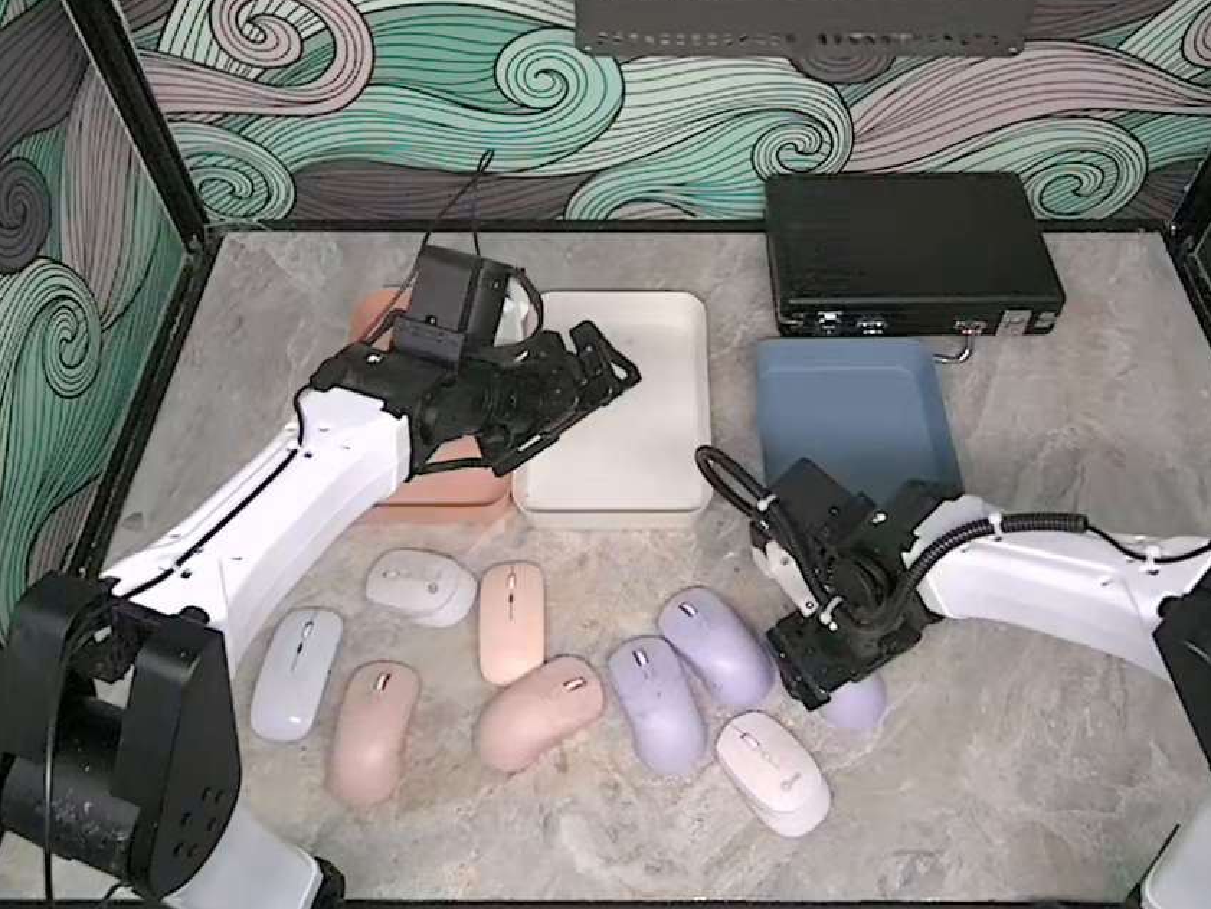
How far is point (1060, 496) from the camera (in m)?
1.006
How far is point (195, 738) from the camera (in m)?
0.440
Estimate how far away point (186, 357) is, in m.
1.115
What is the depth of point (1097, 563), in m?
0.541
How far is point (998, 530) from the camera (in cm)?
59.5
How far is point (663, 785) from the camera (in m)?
0.836
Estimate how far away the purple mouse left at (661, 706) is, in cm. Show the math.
True size: about 11.4 cm
Edge pixels: (638, 636), (684, 775)
Size in the image = sqrt((684 - 638)^2 + (775 - 636)^2) = 146 px
Focal length: about 1050 px
Depth = focal length * true size / size in the image = 1050 * 11.4 / 146 = 82.0 cm
